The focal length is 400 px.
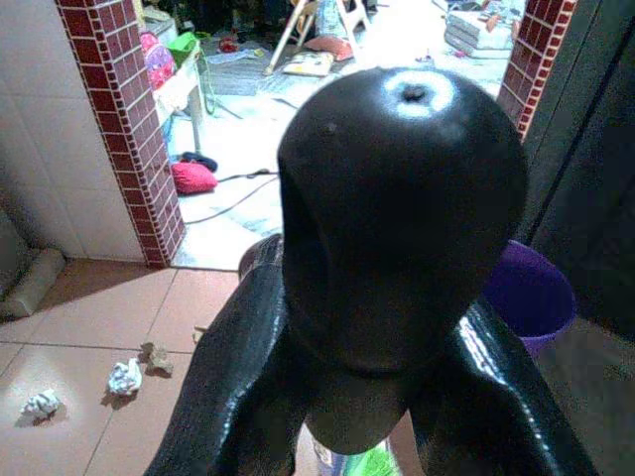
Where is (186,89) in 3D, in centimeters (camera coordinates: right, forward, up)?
(-44.3, 136.0, 47.8)

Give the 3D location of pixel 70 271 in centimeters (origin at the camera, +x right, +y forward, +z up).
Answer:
(-72.4, 118.2, -11.8)

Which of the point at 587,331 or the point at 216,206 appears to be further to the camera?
the point at 216,206

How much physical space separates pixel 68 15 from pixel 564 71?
3.280 ft

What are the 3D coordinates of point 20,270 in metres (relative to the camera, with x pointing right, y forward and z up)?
(-0.783, 1.062, -0.104)

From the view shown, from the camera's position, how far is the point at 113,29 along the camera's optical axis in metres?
0.852

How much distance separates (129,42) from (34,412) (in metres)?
0.831

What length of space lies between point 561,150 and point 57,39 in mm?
1119

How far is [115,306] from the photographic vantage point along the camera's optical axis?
108.6cm

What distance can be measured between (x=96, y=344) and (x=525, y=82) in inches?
46.51

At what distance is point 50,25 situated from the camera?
813 mm

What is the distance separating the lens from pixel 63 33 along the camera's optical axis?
817 millimetres

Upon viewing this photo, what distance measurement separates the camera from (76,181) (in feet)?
3.439

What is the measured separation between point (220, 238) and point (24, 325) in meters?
0.563

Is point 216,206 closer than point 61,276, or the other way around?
point 61,276

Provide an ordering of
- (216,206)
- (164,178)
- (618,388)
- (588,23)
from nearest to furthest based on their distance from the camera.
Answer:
(588,23) < (618,388) < (164,178) < (216,206)

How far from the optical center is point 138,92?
3.181ft

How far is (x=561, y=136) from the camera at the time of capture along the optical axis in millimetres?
909

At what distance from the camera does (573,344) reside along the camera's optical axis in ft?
3.308

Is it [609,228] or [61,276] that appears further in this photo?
[61,276]

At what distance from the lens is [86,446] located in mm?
818

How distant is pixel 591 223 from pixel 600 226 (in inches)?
0.74

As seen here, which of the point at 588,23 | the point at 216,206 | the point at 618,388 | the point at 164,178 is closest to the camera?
the point at 588,23
